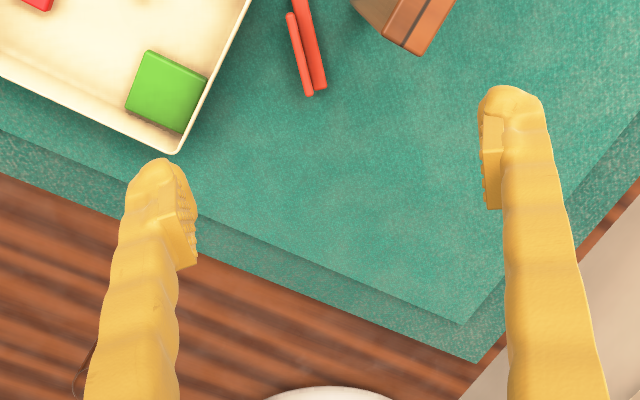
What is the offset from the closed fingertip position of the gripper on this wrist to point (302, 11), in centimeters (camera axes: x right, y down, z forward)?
(-1.9, -15.2, 27.9)

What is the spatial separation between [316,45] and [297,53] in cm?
2.4

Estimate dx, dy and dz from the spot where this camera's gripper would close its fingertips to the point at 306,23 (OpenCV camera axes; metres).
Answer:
(-0.015, -0.143, 0.284)

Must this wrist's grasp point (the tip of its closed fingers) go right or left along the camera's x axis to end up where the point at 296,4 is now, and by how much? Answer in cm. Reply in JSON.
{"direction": "left", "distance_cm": 2.4}

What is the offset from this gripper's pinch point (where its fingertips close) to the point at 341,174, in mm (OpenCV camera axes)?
(19, -12, 366)

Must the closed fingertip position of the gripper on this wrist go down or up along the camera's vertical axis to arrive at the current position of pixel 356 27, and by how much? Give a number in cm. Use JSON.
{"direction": "up", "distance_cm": 14.5}

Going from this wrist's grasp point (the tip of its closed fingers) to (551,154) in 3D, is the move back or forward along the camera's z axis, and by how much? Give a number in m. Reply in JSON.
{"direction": "back", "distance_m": 0.049}

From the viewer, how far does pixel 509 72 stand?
499mm

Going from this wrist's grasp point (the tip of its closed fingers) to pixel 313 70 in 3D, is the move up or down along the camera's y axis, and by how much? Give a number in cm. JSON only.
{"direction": "up", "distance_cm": 10.6}

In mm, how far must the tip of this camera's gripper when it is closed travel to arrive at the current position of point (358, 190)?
377

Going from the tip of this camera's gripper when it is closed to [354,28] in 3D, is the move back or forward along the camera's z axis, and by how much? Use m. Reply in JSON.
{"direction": "forward", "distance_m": 0.300}

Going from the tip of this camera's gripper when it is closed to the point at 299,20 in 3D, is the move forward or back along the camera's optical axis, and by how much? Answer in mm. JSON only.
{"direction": "forward", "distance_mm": 282}

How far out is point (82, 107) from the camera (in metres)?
0.451

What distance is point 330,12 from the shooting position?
466 millimetres

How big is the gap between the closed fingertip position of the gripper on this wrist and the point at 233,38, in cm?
31.9

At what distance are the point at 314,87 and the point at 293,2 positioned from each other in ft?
0.254

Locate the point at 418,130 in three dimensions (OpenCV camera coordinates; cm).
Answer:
(10.0, -7.1, 52.1)

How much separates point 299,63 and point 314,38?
2.8 cm

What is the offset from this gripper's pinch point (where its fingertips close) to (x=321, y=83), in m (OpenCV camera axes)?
(-0.002, -0.095, 0.308)

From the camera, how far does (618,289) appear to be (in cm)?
127.1
